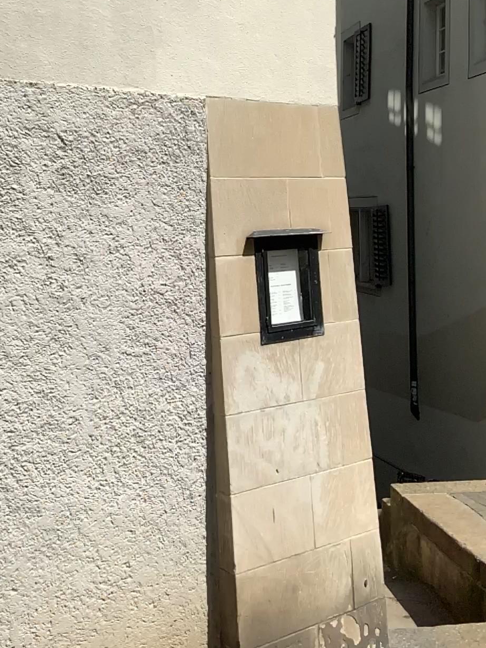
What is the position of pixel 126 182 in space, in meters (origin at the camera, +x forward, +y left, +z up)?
(2.93, 0.41, 0.50)

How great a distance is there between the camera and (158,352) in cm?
309

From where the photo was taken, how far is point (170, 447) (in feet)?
10.4

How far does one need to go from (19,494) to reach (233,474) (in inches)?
33.2

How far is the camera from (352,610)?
3.66 meters

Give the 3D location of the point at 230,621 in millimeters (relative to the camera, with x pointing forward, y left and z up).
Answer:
(3280, 52, -1132)

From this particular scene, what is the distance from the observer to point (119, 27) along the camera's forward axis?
286cm

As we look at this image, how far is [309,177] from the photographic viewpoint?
3466 millimetres

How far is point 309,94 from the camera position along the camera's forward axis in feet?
11.3

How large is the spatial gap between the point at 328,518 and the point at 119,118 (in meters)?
1.84

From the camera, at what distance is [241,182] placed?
324cm

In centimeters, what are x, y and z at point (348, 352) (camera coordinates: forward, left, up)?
(359, -44, -12)

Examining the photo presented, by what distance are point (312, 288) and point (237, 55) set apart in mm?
987

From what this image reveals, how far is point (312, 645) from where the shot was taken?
3.51m

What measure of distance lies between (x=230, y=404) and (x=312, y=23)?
1.58 m

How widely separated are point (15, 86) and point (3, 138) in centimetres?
17

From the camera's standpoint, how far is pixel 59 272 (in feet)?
9.19

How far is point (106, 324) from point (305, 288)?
932 mm
